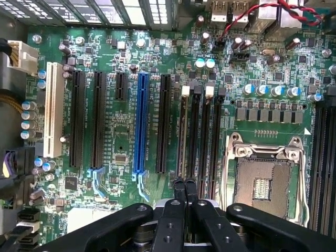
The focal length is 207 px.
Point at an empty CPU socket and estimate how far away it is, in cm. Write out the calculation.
Position in the image: (262, 184)
Edge pixels: (237, 185), (288, 189)
Apparent size = √((288 - 237)² + (189 - 185)²) = 51 px
True size ≈ 4.7 cm
Distance from the camera = focal length · true size / apparent size = 207 · 4.7 / 51 = 19.1 cm
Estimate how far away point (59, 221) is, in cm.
20.1
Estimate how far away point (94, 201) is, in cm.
19.9
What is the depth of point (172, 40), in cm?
19.1
